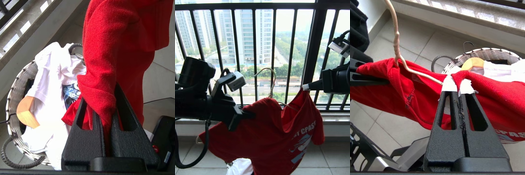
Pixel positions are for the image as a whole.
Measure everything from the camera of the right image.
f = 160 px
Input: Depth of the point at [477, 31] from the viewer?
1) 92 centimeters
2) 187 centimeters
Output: 1
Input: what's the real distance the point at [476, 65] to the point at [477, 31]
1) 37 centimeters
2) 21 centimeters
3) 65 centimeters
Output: 1
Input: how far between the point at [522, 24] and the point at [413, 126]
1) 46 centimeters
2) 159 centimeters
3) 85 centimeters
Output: 3
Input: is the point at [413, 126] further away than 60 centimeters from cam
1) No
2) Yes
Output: 2
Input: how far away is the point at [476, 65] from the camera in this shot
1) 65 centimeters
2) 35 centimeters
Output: 1
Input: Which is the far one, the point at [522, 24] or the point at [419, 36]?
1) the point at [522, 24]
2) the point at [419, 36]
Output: 2
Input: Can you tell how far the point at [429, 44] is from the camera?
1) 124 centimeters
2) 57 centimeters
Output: 1
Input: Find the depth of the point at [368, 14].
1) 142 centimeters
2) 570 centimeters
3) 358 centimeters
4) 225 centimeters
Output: 1
